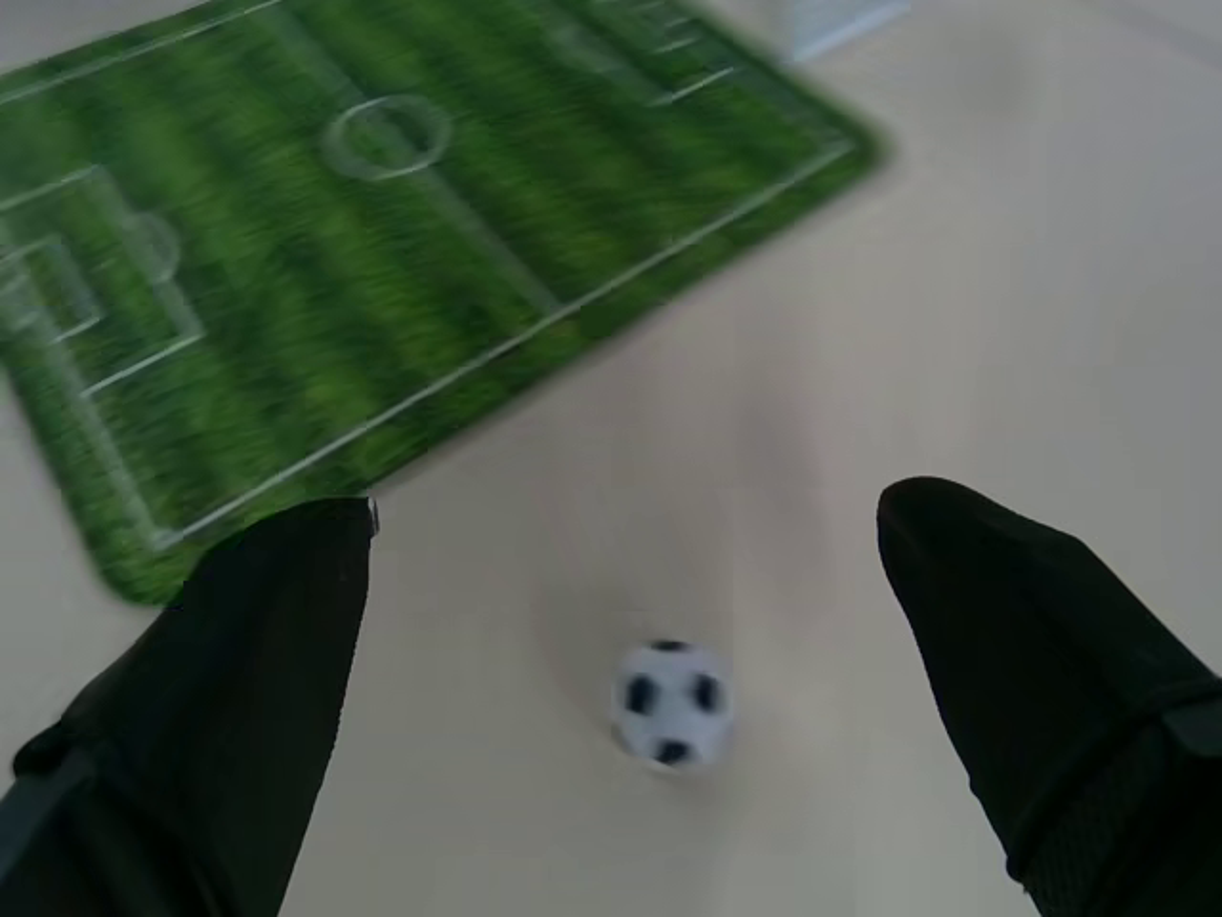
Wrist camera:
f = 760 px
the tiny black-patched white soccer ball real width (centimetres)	2.2
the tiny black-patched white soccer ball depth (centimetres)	13.8
